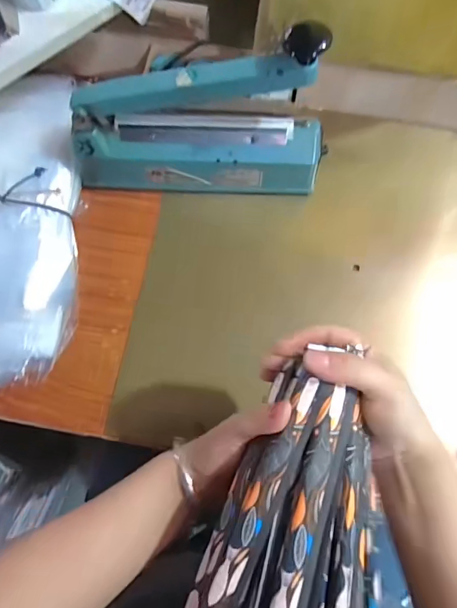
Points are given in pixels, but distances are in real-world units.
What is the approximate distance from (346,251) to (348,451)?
43.1 centimetres

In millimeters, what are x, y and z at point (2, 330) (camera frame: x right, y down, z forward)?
(-257, 30, 454)

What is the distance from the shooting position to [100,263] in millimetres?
511

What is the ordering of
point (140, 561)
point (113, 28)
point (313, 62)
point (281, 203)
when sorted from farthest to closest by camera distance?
point (281, 203)
point (113, 28)
point (313, 62)
point (140, 561)

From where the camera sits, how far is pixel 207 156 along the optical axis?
1.586 ft

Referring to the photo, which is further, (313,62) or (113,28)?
(113,28)

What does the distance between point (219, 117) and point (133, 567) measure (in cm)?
45.0

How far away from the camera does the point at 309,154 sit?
1.573ft

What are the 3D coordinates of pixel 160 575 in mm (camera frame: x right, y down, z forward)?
(-68, 272, 399)

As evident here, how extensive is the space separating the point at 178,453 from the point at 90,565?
0.10 m

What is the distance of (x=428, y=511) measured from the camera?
0.912ft

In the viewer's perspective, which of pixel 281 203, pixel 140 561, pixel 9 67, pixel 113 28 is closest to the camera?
pixel 140 561

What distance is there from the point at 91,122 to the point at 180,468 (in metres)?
0.39

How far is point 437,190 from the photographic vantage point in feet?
1.84

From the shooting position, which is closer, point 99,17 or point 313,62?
point 313,62

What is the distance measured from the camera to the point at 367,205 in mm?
619

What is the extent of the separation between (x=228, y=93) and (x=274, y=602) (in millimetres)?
439

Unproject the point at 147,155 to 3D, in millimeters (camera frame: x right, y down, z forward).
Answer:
(-100, -183, 490)

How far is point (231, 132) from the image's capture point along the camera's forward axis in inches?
18.47

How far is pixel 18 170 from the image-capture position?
49.5cm

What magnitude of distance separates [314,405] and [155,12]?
51.4cm

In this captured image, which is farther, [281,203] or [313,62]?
[281,203]

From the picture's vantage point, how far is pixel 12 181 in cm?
48.8
